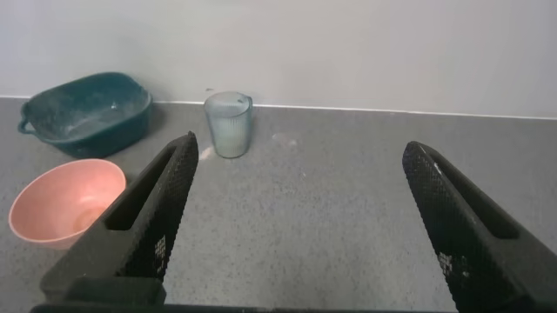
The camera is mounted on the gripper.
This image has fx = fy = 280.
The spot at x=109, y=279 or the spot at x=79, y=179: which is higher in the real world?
spot at x=109, y=279
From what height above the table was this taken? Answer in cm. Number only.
40.5
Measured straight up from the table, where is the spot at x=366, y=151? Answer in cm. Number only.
0.0
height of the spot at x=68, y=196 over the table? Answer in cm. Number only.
3.2
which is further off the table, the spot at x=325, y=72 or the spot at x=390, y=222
spot at x=325, y=72
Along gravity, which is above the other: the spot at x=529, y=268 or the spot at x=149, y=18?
spot at x=529, y=268
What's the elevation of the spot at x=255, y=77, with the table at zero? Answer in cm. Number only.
7.5
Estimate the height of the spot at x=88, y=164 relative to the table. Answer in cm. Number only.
7.0
